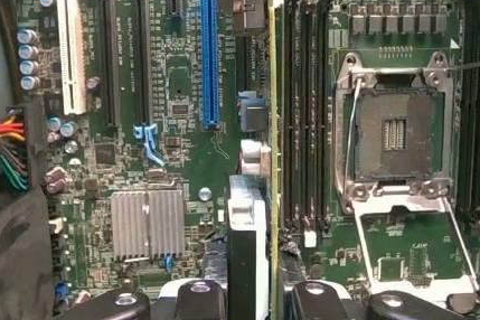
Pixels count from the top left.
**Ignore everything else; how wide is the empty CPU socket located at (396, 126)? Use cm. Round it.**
5cm or so.

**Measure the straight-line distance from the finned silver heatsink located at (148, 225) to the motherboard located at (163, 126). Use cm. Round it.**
approx 6cm

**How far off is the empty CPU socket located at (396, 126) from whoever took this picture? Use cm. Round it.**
Its depth is about 28cm.

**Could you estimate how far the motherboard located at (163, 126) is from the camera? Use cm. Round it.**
The depth is 27cm.

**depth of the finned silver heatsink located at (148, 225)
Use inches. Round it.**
Somewhere near 11in.

